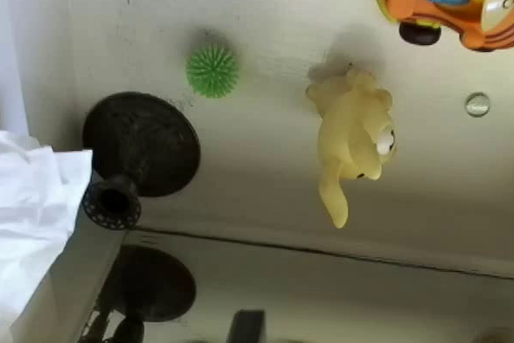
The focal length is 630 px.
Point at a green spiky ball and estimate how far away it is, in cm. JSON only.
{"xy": [214, 67], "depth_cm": 45.6}
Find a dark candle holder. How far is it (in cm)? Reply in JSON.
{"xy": [148, 292], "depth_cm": 60.8}
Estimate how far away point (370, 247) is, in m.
0.583
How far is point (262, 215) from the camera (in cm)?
56.5
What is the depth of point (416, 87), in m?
0.485
